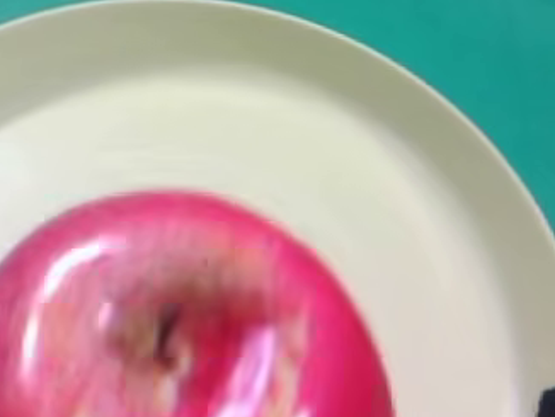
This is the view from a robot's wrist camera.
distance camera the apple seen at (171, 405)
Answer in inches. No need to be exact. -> The camera is separated from the apple seen at (171, 405) by 5 in.
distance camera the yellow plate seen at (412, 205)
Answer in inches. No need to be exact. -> The camera is separated from the yellow plate seen at (412, 205) by 9 in.
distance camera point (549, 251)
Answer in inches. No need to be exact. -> The camera is separated from point (549, 251) by 8 in.
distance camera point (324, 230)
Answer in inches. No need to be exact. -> The camera is separated from point (324, 230) by 9 in.
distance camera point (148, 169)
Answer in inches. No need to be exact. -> The camera is separated from point (148, 169) by 9 in.
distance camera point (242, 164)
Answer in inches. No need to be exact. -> The camera is separated from point (242, 164) by 9 in.
